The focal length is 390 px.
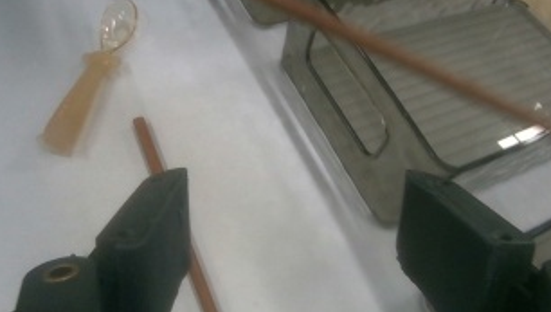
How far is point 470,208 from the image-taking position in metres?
0.080

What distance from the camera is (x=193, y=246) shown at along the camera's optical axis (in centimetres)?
21.6

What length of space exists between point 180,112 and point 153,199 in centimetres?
18.9

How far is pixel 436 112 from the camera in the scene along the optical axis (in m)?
0.293

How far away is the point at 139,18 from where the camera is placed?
0.988 ft

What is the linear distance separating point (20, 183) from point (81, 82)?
7.3 centimetres

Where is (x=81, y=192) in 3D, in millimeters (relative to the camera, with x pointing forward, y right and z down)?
(222, -113, 21)

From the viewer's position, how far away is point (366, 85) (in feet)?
0.685

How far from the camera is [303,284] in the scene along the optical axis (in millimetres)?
215

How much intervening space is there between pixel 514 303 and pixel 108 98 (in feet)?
0.828

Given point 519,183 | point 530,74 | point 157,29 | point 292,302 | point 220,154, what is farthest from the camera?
point 530,74

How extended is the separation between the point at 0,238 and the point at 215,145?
0.428 ft

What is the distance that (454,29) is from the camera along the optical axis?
0.344m

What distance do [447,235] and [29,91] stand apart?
0.268m

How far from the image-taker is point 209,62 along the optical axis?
0.289 metres

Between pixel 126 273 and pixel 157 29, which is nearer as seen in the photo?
pixel 126 273

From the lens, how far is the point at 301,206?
0.239 metres

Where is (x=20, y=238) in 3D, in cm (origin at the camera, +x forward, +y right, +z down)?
(20.3, -13.8, 4.5)

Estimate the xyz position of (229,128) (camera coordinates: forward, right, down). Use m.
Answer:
(0.261, -0.031, -0.018)

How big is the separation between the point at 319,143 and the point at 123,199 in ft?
0.425

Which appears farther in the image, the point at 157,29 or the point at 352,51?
the point at 157,29

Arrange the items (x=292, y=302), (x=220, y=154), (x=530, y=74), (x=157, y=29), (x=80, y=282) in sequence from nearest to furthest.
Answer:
(x=80, y=282)
(x=292, y=302)
(x=220, y=154)
(x=157, y=29)
(x=530, y=74)
